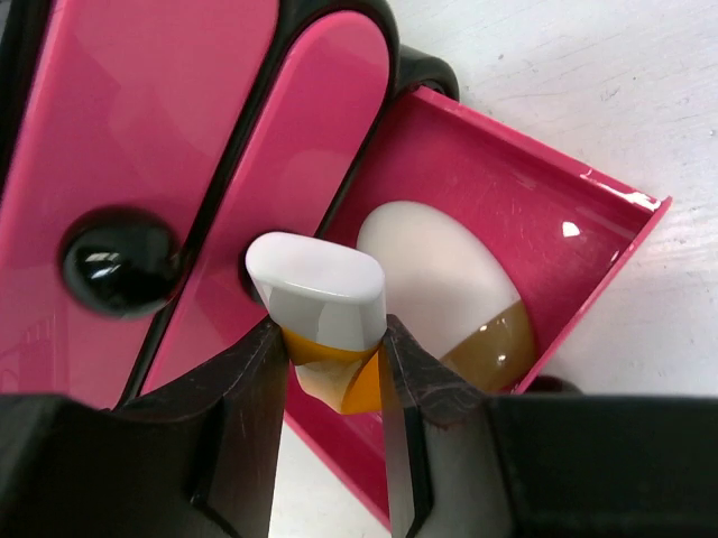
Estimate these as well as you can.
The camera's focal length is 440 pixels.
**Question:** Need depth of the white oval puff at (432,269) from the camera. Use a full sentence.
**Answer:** From the lens, the white oval puff at (432,269) is about 19.0 centimeters away.

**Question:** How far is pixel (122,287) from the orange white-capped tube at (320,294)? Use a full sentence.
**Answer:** A string stretched from pixel (122,287) to the orange white-capped tube at (320,294) would measure 5.0 centimeters.

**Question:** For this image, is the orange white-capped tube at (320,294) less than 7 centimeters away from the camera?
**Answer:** no

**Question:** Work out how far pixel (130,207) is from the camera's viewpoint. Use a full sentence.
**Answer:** From the viewpoint of this photo, pixel (130,207) is 11.5 centimeters away.

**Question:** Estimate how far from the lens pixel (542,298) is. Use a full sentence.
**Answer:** Measured from the camera, pixel (542,298) is 18.7 centimeters away.

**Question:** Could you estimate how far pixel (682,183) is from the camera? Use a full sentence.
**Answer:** Pixel (682,183) lies at roughly 16.9 centimeters from the camera.

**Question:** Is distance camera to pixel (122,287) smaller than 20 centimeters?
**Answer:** yes

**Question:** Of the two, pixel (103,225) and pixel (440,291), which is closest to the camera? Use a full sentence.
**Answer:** From the camera's viewpoint, the closer of pixel (103,225) and pixel (440,291) is pixel (103,225).

